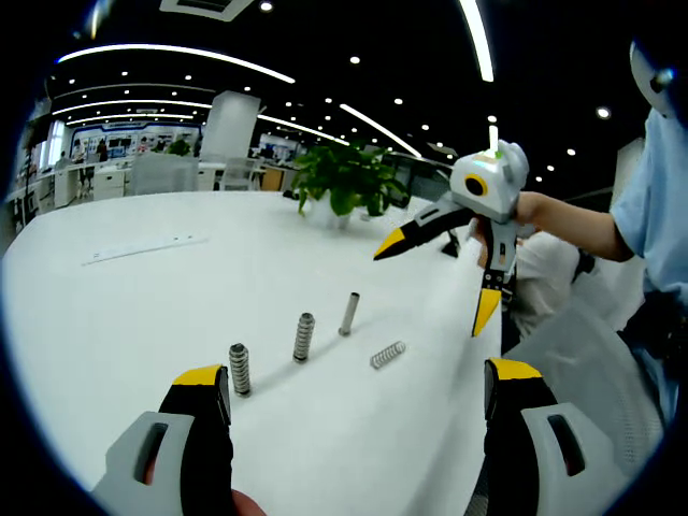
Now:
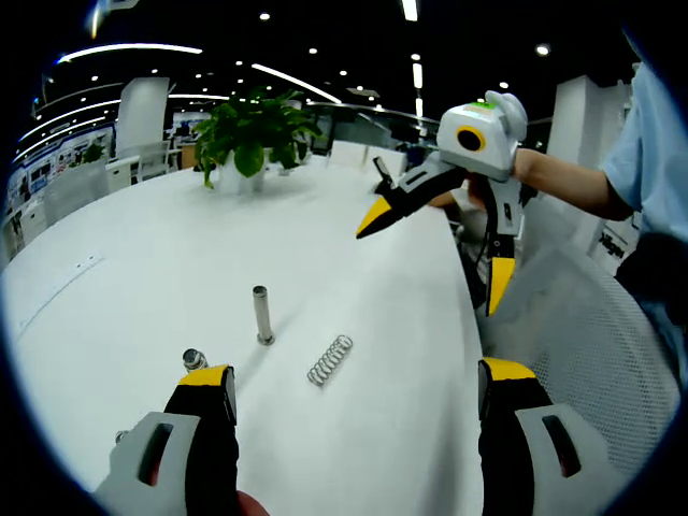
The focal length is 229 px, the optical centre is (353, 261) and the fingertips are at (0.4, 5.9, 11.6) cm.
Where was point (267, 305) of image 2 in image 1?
[355, 308]
